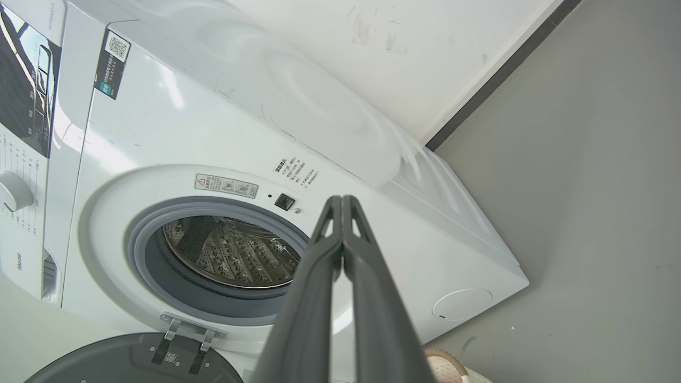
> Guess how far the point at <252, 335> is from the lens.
It's 59.1 cm away.
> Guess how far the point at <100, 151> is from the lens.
That's 30.7 cm.
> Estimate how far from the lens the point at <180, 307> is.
Approximately 52.2 cm.
